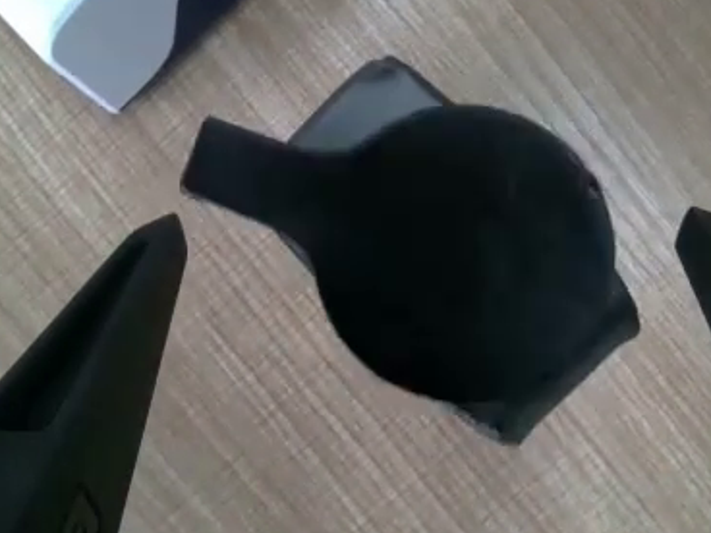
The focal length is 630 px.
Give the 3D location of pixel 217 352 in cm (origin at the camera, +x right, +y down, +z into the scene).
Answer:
(-4.3, 2.7, 19.7)

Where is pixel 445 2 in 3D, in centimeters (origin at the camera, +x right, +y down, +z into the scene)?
(2.8, -8.1, 19.2)

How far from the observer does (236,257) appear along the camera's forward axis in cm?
19.7

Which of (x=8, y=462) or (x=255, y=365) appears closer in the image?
(x=8, y=462)

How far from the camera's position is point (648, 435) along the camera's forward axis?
18.9cm

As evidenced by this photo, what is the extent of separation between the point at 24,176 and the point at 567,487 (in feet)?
0.64

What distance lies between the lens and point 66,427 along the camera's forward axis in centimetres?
7.5

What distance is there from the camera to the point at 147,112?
19.8cm

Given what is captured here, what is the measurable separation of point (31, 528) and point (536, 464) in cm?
15.7

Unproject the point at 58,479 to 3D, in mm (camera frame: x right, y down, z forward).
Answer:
(-33, 24, 72)

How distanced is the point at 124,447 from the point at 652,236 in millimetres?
160

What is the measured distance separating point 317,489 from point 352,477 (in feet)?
0.04

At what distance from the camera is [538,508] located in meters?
0.19

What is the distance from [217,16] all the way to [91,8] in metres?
0.05

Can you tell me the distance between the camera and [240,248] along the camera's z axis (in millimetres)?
197

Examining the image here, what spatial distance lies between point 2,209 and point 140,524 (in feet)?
0.36

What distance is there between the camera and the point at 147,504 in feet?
0.65

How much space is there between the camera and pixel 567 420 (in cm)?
19.0

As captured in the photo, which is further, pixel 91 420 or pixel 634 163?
pixel 634 163

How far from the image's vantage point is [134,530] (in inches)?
7.88

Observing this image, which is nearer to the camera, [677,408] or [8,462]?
[8,462]
